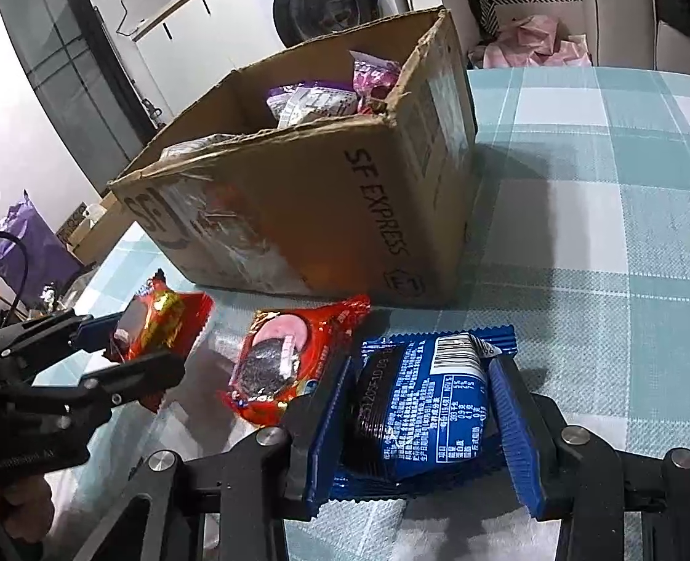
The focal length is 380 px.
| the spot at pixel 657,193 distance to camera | 17.7 centimeters |
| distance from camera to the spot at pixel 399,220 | 14.9 centimeters |
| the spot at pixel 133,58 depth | 202.3 centimeters |
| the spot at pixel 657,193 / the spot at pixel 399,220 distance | 18.2 centimeters |
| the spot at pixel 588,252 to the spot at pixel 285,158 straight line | 16.3 centimeters |
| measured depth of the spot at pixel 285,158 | 14.3 centimeters |
